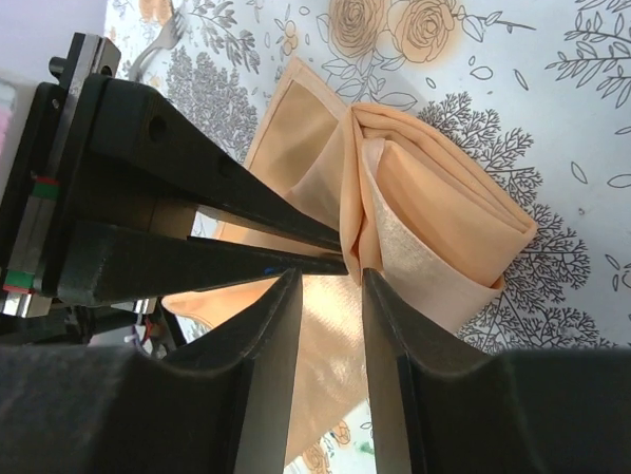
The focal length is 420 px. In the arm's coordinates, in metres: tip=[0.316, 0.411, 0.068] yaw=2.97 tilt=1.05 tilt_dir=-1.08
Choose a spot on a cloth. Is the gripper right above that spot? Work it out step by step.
Cloth: at (417, 212)
Spot straight below the gripper: (415, 259)
Offset right in the image ≈ 0.021 m
Offset up in the image ≈ 0.023 m
Image right, in the arm's axes = (cos(yaw), sin(yaw)) = (cos(2.97), sin(2.97)) = (-0.985, 0.171)
Image up, in the arm's axes = (-sin(yaw), cos(yaw)) = (-0.171, -0.985)
Move = offset right × image right + offset up × image up = 0.021 × (-0.985, 0.171) + 0.023 × (-0.171, -0.985) = (-0.025, -0.019) m
Target = tip + move = (0.316, 0.411) + (-0.025, -0.019) = (0.291, 0.392) m
Length of the move = √((-0.025)² + (-0.019)²) = 0.031 m
Lined up (within 0.02 m)? 0.031 ≥ 0.02, so no
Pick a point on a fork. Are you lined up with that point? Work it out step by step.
Fork: at (171, 33)
Spot straight below the gripper: (415, 259)
Offset right in the image ≈ -0.250 m
Offset up in the image ≈ 0.156 m
Image right, in the arm's axes = (cos(yaw), sin(yaw)) = (cos(2.97), sin(2.97)) = (-0.985, 0.171)
Image up, in the arm's axes = (-sin(yaw), cos(yaw)) = (-0.171, -0.985)
Move = offset right × image right + offset up × image up = -0.250 × (-0.985, 0.171) + 0.156 × (-0.171, -0.985) = (0.220, -0.196) m
Target = tip + move = (0.316, 0.411) + (0.220, -0.196) = (0.536, 0.215) m
Length of the move = √(0.220² + (-0.196)²) = 0.295 m
Lined up (within 0.02 m)? 0.295 ≥ 0.02, so no
